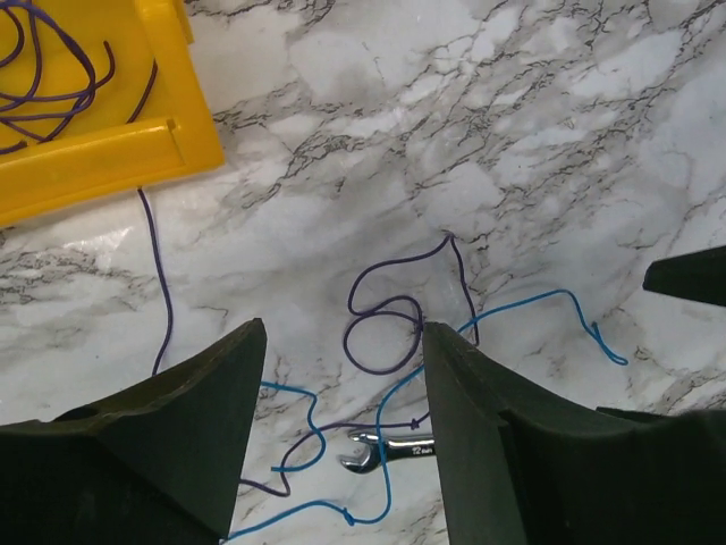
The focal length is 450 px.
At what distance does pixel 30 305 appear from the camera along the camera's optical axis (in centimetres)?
19.8

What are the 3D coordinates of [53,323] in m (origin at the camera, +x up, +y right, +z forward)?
(-0.021, -0.143, 0.201)

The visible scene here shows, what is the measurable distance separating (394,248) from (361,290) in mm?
28

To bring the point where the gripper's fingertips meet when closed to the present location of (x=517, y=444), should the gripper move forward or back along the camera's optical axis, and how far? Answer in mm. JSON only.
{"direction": "back", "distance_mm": 85}

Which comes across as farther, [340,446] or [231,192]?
[340,446]

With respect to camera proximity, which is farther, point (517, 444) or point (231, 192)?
point (231, 192)

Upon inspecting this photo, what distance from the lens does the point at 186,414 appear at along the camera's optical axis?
8.0cm

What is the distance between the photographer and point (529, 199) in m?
0.244

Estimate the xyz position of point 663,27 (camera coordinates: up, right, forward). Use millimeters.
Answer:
(140, 167, 247)

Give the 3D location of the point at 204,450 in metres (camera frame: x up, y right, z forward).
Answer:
(-0.035, -0.033, 0.089)

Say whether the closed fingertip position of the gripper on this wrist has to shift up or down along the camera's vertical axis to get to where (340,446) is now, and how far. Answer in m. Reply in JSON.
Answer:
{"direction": "down", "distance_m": 0.073}

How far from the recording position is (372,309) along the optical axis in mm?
232

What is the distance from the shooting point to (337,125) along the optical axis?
8.49 inches

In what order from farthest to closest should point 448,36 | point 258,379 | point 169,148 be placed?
point 448,36, point 169,148, point 258,379

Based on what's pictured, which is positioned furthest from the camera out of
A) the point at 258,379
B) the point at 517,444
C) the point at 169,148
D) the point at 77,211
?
the point at 77,211

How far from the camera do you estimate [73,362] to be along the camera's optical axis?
0.205m

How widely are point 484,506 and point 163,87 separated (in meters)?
0.201

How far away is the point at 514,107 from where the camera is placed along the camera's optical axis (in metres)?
0.234

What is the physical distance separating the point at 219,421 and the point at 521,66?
227 mm

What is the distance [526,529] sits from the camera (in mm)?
67

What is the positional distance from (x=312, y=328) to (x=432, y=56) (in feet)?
0.491

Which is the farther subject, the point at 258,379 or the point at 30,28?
the point at 30,28

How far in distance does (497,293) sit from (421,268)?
48 millimetres

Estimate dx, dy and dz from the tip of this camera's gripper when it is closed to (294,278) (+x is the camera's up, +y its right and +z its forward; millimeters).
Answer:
(18, -29, 73)

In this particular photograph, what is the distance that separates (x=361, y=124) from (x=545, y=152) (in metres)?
0.104

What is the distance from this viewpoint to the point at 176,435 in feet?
0.248

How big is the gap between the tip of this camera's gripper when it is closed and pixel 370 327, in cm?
8.7
